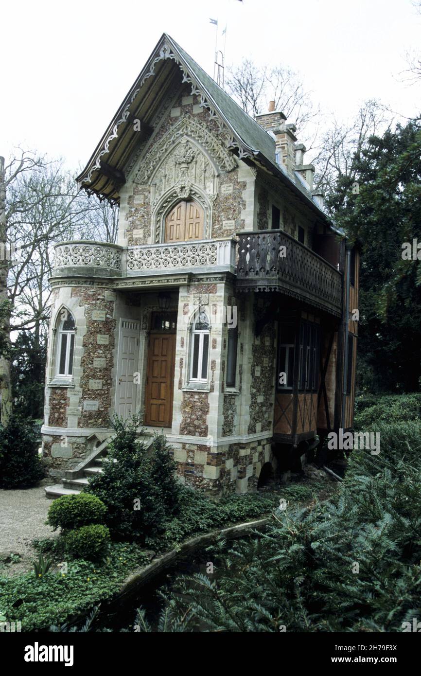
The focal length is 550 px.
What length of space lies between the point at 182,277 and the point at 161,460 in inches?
179

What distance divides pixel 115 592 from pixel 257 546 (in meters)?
3.12

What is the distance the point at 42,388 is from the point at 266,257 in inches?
533

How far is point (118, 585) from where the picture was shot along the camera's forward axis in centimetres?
841

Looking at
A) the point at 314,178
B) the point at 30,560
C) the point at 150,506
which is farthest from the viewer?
the point at 314,178

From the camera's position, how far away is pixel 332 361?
18.6 metres

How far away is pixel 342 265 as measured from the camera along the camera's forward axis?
61.2ft

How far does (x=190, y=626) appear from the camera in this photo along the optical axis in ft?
18.1

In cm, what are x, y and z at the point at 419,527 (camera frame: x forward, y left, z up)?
(598, -227, -206)

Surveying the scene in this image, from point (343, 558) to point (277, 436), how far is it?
10058 millimetres

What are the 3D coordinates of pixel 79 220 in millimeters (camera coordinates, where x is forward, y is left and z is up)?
(27625, 6552, 5893)

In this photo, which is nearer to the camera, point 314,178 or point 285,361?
point 285,361

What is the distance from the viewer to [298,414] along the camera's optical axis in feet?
51.9

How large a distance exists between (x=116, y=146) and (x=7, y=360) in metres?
9.78

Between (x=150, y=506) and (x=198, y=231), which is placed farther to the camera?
(x=198, y=231)

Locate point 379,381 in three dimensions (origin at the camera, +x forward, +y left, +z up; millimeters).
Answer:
(25531, -7837, -2018)

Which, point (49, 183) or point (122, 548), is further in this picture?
point (49, 183)

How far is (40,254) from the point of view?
2536 centimetres

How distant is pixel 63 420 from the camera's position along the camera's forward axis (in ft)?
47.4

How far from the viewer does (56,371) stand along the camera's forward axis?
14828 millimetres

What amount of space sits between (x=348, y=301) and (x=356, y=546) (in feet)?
44.4

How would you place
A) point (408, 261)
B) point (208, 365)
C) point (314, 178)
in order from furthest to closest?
1. point (314, 178)
2. point (208, 365)
3. point (408, 261)

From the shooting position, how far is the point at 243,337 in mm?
14109
